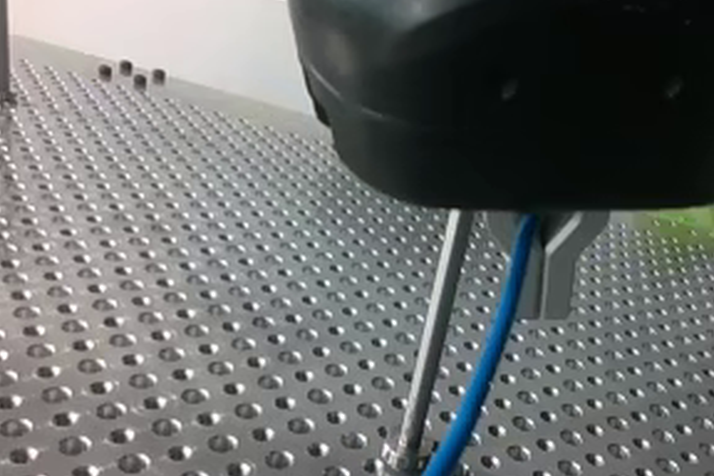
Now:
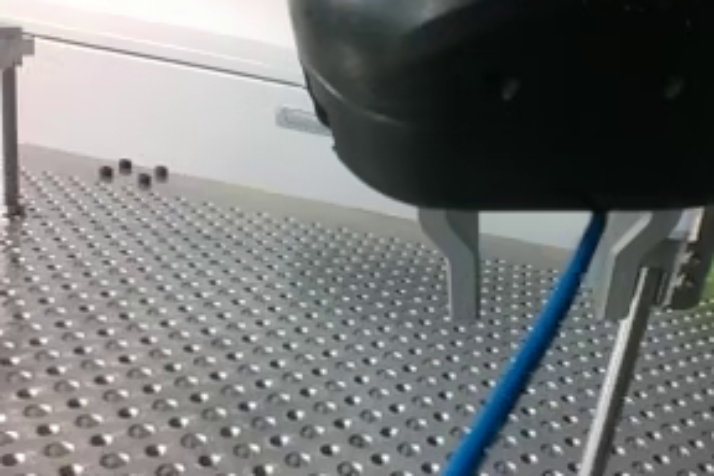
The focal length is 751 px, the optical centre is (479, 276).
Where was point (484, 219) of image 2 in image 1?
hidden
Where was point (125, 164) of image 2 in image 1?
[126, 66]
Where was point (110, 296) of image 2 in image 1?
[72, 179]
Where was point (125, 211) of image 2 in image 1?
[111, 107]
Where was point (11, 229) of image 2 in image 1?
out of view
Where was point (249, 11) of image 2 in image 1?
out of view
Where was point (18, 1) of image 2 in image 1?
out of view
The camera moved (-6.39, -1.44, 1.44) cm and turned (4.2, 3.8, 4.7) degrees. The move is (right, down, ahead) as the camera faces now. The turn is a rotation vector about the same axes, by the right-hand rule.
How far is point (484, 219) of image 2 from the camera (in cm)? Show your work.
In image 1: hidden, so can't triangulate
Depth ≈ 105.8 cm
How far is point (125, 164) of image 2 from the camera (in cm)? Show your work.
In image 1: (126, 66)
Lens distortion: small
With the camera's turn undone = (126, 66) rotated by (-4.2, -3.8, -4.7) degrees = (55, 150)
Disparity in x = 55 - 125 = -70 px
Pixels from centre = 55 - 479 = -424 px
Depth = (focal length · move right - pixels from centre · move ahead) / disparity = (751 · (-6.39) - (-424) · 1.44) / (-70) = (-4798.89 - (-610.56)) / (-70) = -4188.33 / (-70) = 59.8 cm
